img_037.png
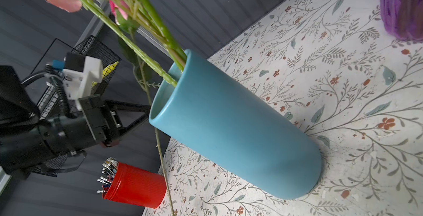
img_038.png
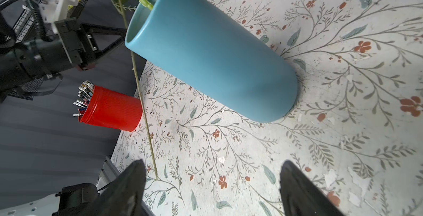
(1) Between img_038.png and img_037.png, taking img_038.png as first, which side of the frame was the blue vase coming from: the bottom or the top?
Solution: The top.
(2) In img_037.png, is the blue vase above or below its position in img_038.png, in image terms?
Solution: Below.
